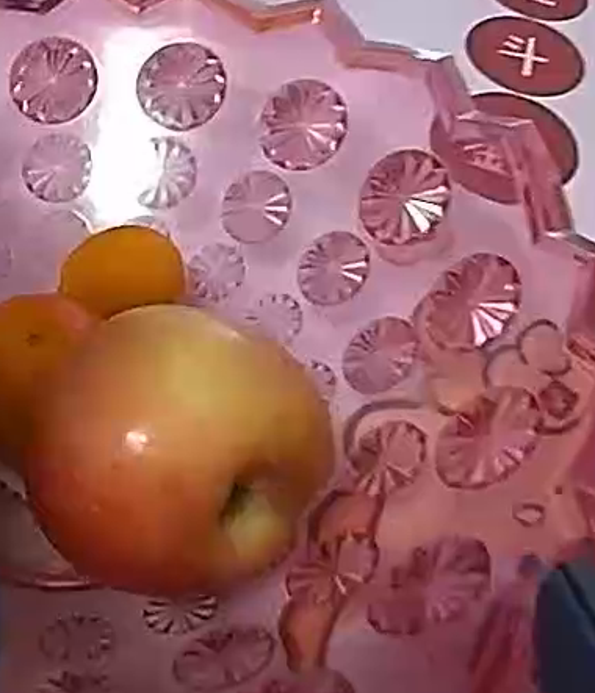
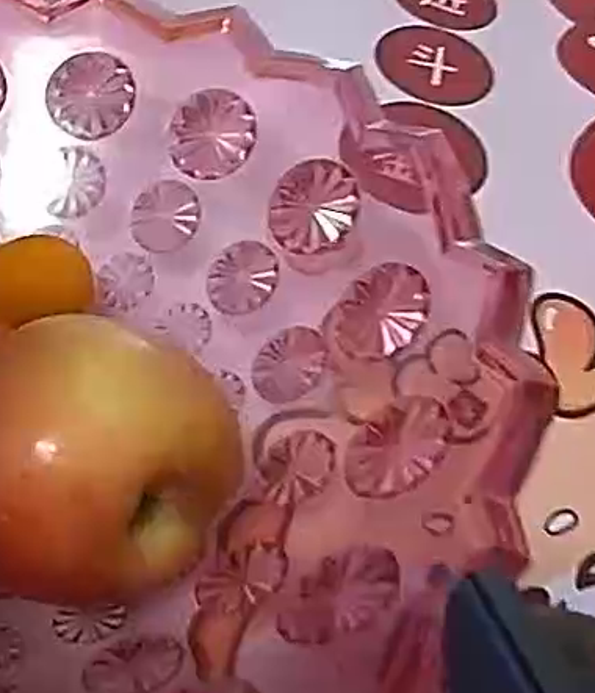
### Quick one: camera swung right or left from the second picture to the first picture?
left

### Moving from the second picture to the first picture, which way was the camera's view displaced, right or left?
left

